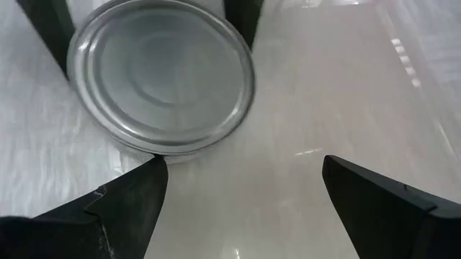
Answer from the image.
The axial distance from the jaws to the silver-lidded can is 23 millimetres.
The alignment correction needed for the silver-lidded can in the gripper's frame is 45 millimetres to the left and 42 millimetres up.
